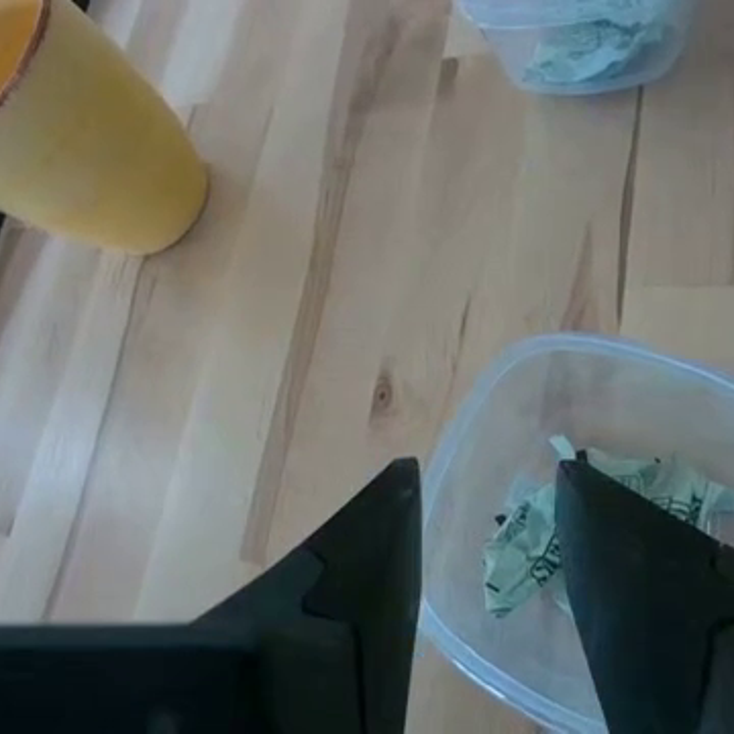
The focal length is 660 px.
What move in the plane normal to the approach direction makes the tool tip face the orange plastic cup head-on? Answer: left by 153 mm; up by 62 mm
